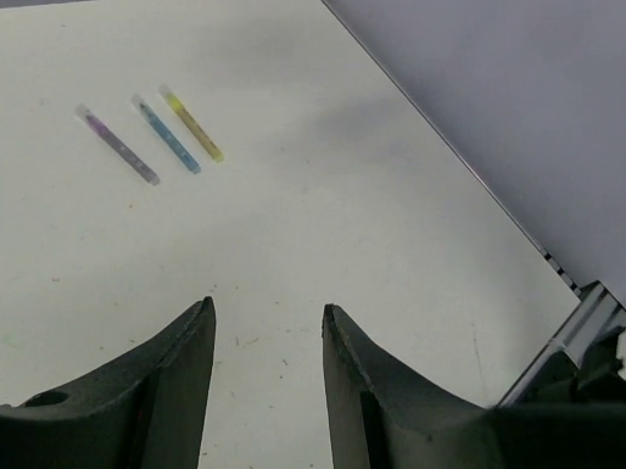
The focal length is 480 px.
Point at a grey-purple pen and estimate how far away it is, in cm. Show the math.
Location: (83, 112)
Endpoints: (77, 107), (158, 183)
Apparent span = √((158 − 77)² + (183 − 107)²) = 111 px
Real span ≈ 12.6 cm
Distance from the camera = focal length × real span ÷ apparent span = 480 × 12.6 ÷ 111 = 54.5 cm
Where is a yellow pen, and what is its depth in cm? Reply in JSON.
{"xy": [172, 100], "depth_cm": 57.8}
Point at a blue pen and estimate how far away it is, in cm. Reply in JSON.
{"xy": [145, 110], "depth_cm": 55.4}
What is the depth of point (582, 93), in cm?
65.2
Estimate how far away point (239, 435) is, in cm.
42.2
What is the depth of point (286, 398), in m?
0.455
